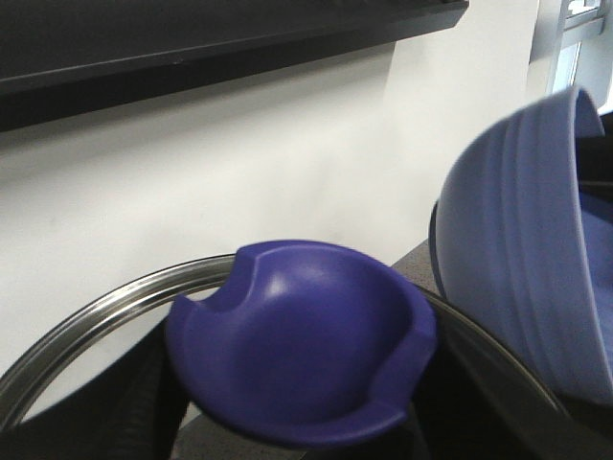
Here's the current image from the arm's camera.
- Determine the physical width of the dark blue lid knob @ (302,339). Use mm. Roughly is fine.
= 50
